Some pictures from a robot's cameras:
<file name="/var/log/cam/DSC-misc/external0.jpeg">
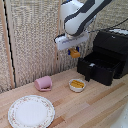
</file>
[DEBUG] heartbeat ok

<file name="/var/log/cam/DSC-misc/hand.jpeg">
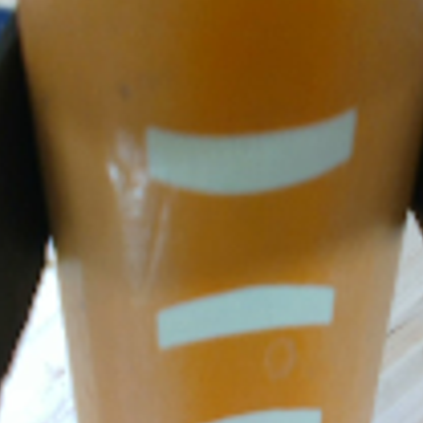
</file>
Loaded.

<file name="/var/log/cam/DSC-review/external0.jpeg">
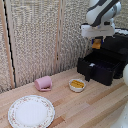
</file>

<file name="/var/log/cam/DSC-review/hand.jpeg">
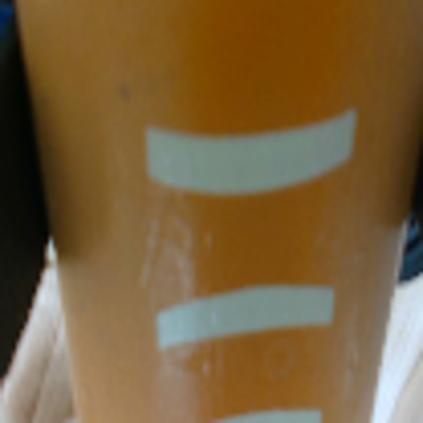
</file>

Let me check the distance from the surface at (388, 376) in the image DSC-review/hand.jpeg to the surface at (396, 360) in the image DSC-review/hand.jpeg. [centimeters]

Close to 1.2 centimeters.

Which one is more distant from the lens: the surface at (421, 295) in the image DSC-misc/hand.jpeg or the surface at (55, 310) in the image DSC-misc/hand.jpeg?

That would be the surface at (421, 295) in the image DSC-misc/hand.jpeg.

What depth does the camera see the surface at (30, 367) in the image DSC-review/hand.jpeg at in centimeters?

Depth: 34.0 centimeters.

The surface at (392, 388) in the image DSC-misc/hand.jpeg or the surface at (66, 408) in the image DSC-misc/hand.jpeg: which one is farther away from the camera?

The more distant is the surface at (392, 388) in the image DSC-misc/hand.jpeg.

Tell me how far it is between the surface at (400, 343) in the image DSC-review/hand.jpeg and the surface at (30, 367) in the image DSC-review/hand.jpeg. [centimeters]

Around 27.9 centimeters, point to point.

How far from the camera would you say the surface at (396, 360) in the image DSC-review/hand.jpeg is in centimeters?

Around 40.5 centimeters.

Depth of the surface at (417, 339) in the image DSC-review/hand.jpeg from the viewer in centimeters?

Roughly 40.4 centimeters from the viewpoint.

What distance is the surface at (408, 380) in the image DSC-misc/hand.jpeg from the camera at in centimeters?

Estimated at 46.3 centimeters.

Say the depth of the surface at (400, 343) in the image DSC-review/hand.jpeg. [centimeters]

40.2 centimeters from the camera.

